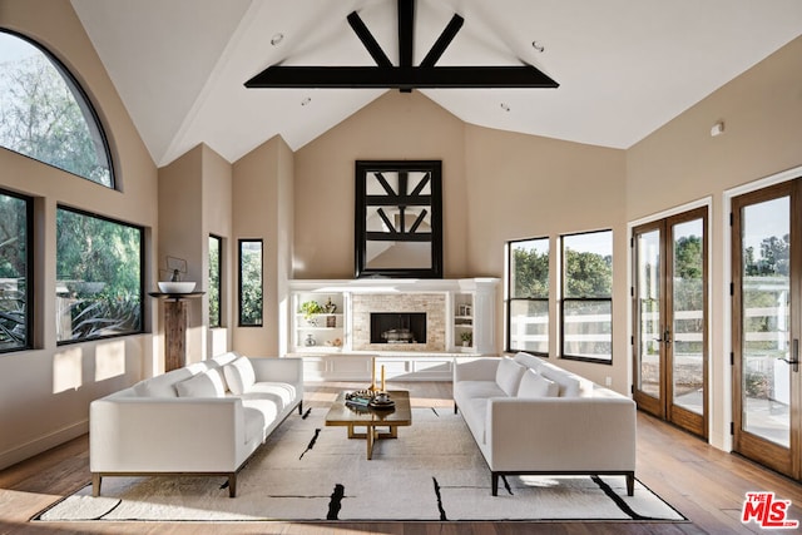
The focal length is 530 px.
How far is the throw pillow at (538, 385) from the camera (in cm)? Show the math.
Endpoints: (518, 388), (559, 388)
Physical size ≈ 32.0 cm
Size in pixels = 559 − 518 = 41 px
Depth = focal length × physical size / size in pixels = 530 × 32.0 / 41 = 413.7 cm
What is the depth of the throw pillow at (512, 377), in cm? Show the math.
Endpoints: (514, 360), (503, 391)
Physical size ≈ 31.4 cm
Size in pixels = √((514 − 503)² + (391 − 360)²) = 33 px
Depth = focal length × physical size / size in pixels = 530 × 31.4 / 33 = 504.3 cm
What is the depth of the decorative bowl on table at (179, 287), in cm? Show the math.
Endpoints: (158, 287), (196, 287)
Physical size ≈ 38.9 cm
Size in pixels = 196 − 158 = 38 px
Depth = focal length × physical size / size in pixels = 530 × 38.9 / 38 = 542.6 cm
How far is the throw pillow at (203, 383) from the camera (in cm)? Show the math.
Endpoints: (177, 395), (222, 380)
Physical size ≈ 37.4 cm
Size in pixels = √((222 − 177)² + (395 − 380)²) = 47 px
Depth = focal length × physical size / size in pixels = 530 × 37.4 / 47 = 421.7 cm
